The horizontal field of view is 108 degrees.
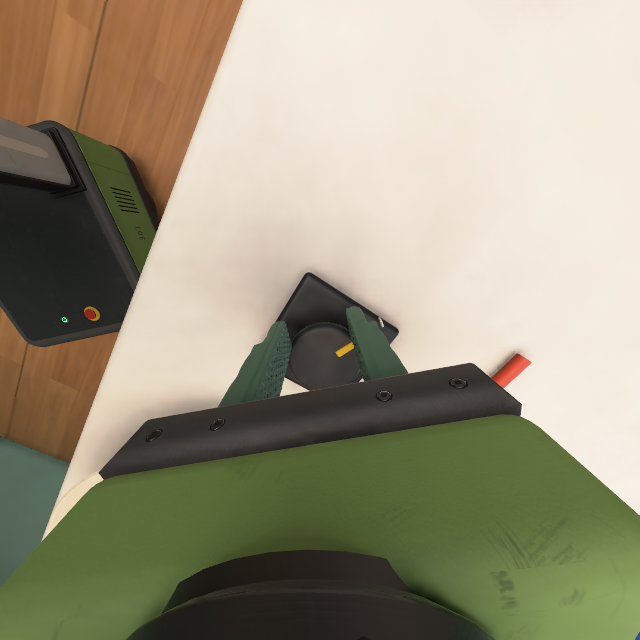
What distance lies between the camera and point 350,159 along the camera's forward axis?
175mm

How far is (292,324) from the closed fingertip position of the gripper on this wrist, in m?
0.034

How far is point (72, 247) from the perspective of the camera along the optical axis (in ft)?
2.195

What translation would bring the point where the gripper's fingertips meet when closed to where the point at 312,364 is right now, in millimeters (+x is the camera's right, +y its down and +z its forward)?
(-5, 31, 9)

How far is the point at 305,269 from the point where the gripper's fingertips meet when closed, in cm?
5.5

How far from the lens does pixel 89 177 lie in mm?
618

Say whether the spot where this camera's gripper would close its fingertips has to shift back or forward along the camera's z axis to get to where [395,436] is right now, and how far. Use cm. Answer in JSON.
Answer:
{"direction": "back", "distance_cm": 13.3}

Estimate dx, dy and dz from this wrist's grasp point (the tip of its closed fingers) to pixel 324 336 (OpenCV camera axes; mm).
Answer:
(5, 7, 0)

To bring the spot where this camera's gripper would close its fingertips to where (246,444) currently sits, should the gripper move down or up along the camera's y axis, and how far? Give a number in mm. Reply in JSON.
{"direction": "down", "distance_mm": 26}

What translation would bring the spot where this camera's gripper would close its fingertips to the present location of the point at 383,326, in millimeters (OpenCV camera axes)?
(59, -1, 23)

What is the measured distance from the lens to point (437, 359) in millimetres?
232

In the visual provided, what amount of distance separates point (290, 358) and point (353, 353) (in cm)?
5.3

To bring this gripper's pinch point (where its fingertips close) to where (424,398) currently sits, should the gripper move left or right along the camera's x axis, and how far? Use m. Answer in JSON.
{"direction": "right", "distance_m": 0.030}

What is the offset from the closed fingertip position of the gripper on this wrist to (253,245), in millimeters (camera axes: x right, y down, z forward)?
(-55, -70, 11)

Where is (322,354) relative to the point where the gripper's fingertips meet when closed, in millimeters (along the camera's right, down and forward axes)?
(4, 22, 5)

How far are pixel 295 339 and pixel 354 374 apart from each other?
59 millimetres

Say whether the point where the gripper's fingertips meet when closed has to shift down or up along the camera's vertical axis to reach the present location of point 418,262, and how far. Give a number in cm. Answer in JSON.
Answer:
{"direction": "up", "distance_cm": 5.7}

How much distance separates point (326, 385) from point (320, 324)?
5.6 centimetres

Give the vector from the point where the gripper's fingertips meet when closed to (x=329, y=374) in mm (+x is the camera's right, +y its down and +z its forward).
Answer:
(10, 40, 12)

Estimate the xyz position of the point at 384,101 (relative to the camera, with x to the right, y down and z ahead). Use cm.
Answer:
(4.6, -15.5, 16.3)
